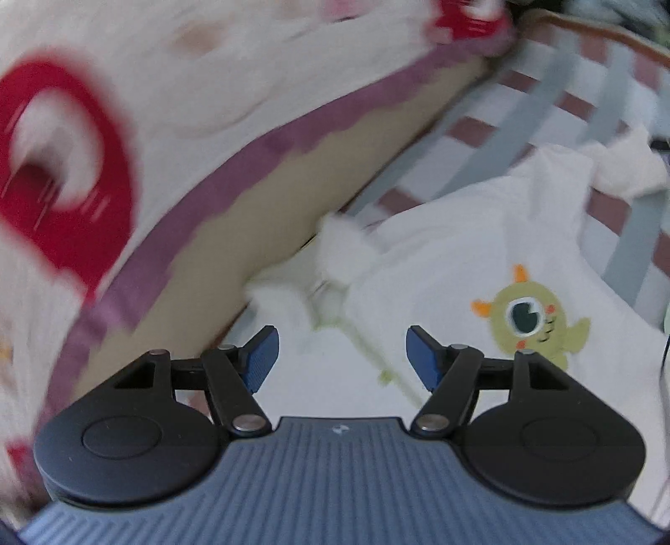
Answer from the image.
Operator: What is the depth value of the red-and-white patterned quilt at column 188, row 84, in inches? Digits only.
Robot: 9.8
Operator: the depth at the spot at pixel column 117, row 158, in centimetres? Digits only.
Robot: 24.2
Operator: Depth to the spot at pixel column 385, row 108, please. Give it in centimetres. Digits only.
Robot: 41.0
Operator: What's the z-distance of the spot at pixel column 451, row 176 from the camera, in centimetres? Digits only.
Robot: 48.9
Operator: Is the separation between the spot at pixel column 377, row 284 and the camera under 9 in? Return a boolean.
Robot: False
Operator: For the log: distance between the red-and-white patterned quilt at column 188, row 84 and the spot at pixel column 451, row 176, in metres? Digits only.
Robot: 0.418
